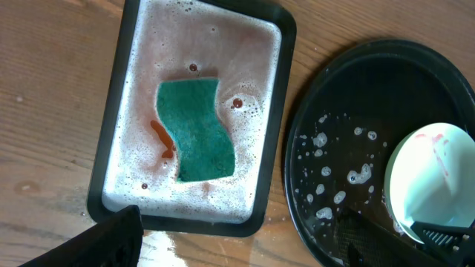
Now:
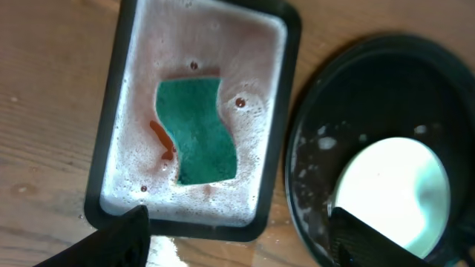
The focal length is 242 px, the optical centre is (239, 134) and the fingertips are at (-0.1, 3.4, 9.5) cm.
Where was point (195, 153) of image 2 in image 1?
[194, 151]
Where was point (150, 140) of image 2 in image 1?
[150, 139]
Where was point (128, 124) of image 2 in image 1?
[129, 123]
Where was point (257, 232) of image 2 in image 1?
[254, 228]
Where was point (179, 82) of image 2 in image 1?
[179, 83]
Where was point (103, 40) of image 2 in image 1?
[106, 42]
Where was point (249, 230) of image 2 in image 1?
[246, 226]
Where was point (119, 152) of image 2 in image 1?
[120, 150]
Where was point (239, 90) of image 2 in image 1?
[236, 91]
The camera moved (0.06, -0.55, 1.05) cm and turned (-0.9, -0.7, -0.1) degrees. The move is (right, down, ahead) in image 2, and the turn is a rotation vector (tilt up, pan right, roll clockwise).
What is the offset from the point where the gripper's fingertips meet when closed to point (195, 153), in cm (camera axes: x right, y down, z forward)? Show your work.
In image 1: (194, 151)
Lens distortion: small
Without the rotation = (194, 151) rotated by (0.9, 0.7, 0.1) degrees = (197, 147)
Shift in y = 147 - 153 = -6 px, too small to triangulate
Estimated depth ≈ 25.9 cm
Right of the camera = (x - centre x) × depth / focal length = (195 - 239) × 25.9 / 242 = -4.7 cm
Down from the camera = (y - centre y) × depth / focal length = (153 - 134) × 25.9 / 242 = 2.0 cm
From the fingertips = (right, down, depth) - fingertips = (-4.7, 2.0, 25.9) - (-0.1, 3.4, 9.5) = (-4.6, -1.4, 16.4) cm
Is that point where the fingertips would close? no
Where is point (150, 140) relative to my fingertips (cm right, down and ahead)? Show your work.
In image 1: (150, 139)
Lens distortion: small
Without the rotation = (150, 139) rotated by (0.9, 0.7, 0.1) degrees = (153, 135)
Shift in y = 135 - 140 = -5 px, too small to triangulate
Estimated depth ≈ 26.5 cm
Right of the camera = (x - centre x) × depth / focal length = (150 - 239) × 26.5 / 242 = -9.7 cm
Down from the camera = (y - centre y) × depth / focal length = (140 - 134) × 26.5 / 242 = 0.7 cm
From the fingertips = (right, down, depth) - fingertips = (-9.7, 0.7, 26.5) - (-0.1, 3.4, 9.5) = (-9.6, -2.7, 17.0) cm
Is that point where the fingertips would close? no
